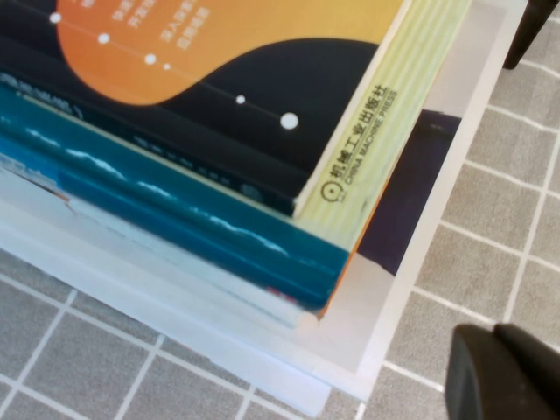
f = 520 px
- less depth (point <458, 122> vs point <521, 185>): point <458, 122>
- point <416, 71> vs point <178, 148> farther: point <416, 71>
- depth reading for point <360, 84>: 14.8 cm
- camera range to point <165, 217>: 15.3 cm
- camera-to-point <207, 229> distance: 15.1 cm
